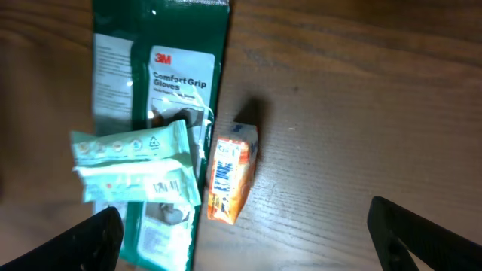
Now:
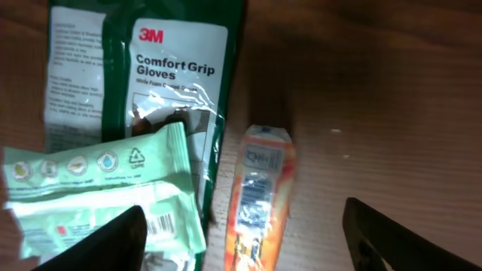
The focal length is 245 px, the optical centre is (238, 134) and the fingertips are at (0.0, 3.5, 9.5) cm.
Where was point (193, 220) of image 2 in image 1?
[192, 185]
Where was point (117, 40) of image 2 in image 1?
[140, 60]
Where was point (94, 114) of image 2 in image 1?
[126, 109]
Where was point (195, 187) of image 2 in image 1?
[193, 162]
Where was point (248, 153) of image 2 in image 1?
[219, 146]
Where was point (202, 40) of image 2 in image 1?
[197, 63]
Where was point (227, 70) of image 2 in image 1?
[214, 84]
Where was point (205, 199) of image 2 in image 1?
[201, 170]
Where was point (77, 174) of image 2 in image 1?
[117, 151]
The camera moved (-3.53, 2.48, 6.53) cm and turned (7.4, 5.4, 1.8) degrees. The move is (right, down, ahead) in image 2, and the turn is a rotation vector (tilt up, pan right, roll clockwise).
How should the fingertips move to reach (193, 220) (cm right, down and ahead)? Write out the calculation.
Same point in image 1: (192, 185)
Lens distortion: small
Corrected for the turn = (192, 185) rotated by (-7.4, -5.4, -1.8) degrees = (168, 223)
Disparity in x = 168 - 193 = -25 px
Pixels from centre = 168 - 238 = -70 px
Depth = (focal length × move right - pixels from centre × move ahead) / disparity = (245 × (-3.53) - (-70) × 6.53) / (-25) = (-864.85 - (-457.1)) / (-25) = -407.75 / (-25) = 16.3 cm
Right of the camera = (x - centre x) × depth / focal length = (193 - 238) × 16.3 / 245 = -3.0 cm
Down from the camera = (y - centre y) × depth / focal length = (220 - 134) × 16.3 / 245 = 5.7 cm
From the fingertips = (right, down, depth) - fingertips = (-3.0, 5.7, 16.3) - (0.0, 3.5, 9.5) = (-3.0, 2.2, 6.8) cm
If I closed now, would that point be between the fingertips? no
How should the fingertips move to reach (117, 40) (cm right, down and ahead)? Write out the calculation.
Same point in image 1: (140, 60)
Lens distortion: small
Corrected for the turn = (140, 60) rotated by (-7.4, -5.4, -1.8) degrees = (114, 94)
Disparity in y = 94 - 40 = 54 px
Pixels from centre = 94 - 134 = -40 px
Depth = (focal length × move down - pixels from centre × move ahead) / disparity = (245 × 2.48 - (-40) × 6.53) / 54 = (607.6 - (-261.2)) / 54 = 868.8 / 54 = 16.1 cm
Right of the camera ≈ -8.1 cm
Down from the camera ≈ -6.2 cm
From the fingertips = (right, down, depth) - fingertips = (-8.1, -6.2, 16.1) - (0.0, 3.5, 9.5) = (-8.1, -9.7, 6.6) cm
If I closed now, would that point be between the fingertips? no
